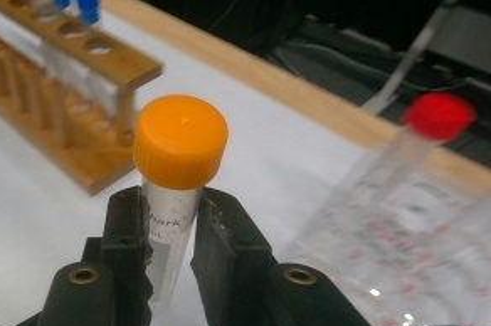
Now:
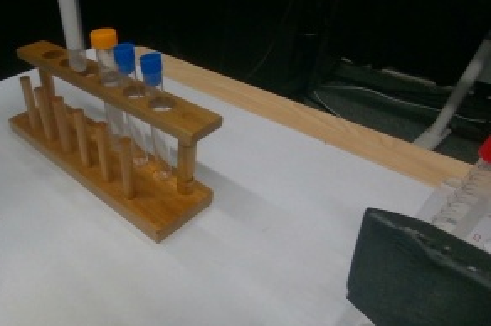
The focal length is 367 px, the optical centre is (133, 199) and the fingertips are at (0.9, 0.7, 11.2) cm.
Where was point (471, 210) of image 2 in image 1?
[392, 175]
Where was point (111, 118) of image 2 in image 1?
[48, 59]
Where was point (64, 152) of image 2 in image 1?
out of view
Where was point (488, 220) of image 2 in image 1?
[407, 186]
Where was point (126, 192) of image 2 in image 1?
[60, 141]
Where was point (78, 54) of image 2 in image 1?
out of view
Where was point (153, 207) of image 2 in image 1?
[89, 159]
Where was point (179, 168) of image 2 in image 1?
[117, 118]
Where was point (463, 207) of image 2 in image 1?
[386, 172]
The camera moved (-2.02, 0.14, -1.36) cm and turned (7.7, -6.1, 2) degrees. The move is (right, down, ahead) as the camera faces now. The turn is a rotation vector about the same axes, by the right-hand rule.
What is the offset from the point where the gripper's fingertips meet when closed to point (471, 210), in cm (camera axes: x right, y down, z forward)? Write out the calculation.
In image 1: (392, 175)
Lens distortion: small
Corrected for the turn = (392, 175) rotated by (-7.7, 6.1, -2) degrees = (455, 214)
Shift in x = 455 − 471 = -16 px
Pixels from centre = 455 − 133 = 322 px
Depth = (focal length × move right − pixels from centre × move ahead) / shift = (367 × (-2.02) − 322 × (-1.36)) / (-16) = (-741.34 − (-437.92)) / (-16) = -303.42 / (-16) = 19.0 cm
Right of the camera ≈ 17.7 cm
Down from the camera ≈ 0.6 cm
Offset = (right, down, depth) − fingertips = (17.7, 0.6, 19.0) − (0.9, 0.7, 11.2) = (16.8, -0.1, 7.8) cm
Between the fingers? no
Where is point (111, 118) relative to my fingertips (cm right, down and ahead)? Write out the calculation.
In image 1: (48, 59)
Lens distortion: small
Corrected for the turn = (48, 59) rotated by (-7.7, 6.1, -2) degrees = (87, 117)
Shift in x = 87 − 111 = -24 px
Pixels from centre = 87 − 133 = -46 px
Depth = (focal length × move right − pixels from centre × move ahead) / shift = (367 × (-2.02) − (-46) × (-1.36)) / (-24) = (-741.34 − 62.56) / (-24) = -803.9 / (-24) = 33.5 cm
Right of the camera = (x − centre x) × depth / focal length = (111 − 133) × 33.5 / 367 = -2.0 cm
Down from the camera = (y − centre y) × depth / focal length = (118 − 199) × 33.5 / 367 = -7.4 cm
Offset = (right, down, depth) − fingertips = (-2.0, -7.4, 33.5) − (0.9, 0.7, 11.2) = (-2.9, -8.1, 22.3) cm
Between the fingers? no
